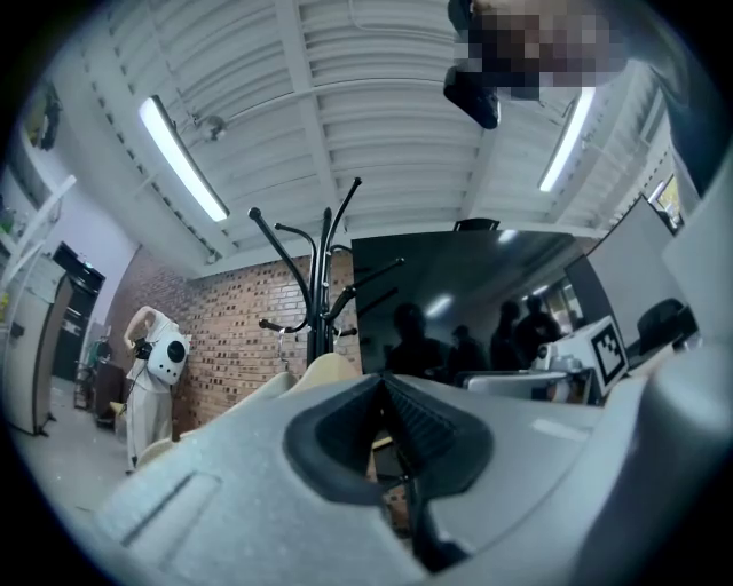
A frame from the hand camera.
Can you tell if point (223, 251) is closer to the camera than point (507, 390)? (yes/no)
No.

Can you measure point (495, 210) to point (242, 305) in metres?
About 2.97 m.

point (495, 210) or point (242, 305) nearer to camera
Point (242, 305).

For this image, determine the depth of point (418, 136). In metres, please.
About 1.07 m.

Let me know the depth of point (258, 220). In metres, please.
About 0.25 m.

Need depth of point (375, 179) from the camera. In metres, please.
About 1.39 m.

